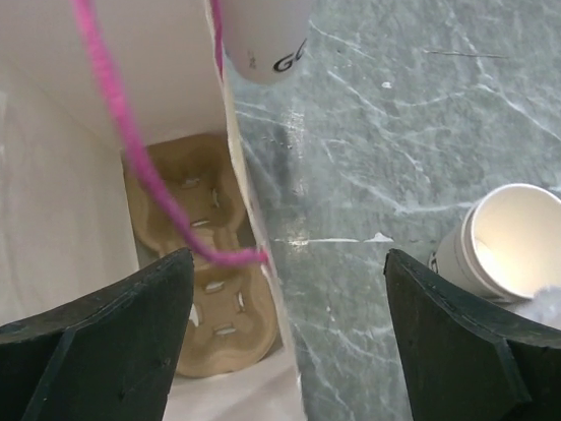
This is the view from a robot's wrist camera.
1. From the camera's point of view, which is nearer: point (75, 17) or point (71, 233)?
Point (75, 17).
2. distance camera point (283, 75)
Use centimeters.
33.3 cm.
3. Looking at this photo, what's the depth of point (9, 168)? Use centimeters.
20.8 cm.
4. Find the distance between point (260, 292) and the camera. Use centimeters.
36.3 cm.
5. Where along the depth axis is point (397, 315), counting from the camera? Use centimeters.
13.1 cm.
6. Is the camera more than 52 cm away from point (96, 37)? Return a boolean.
False
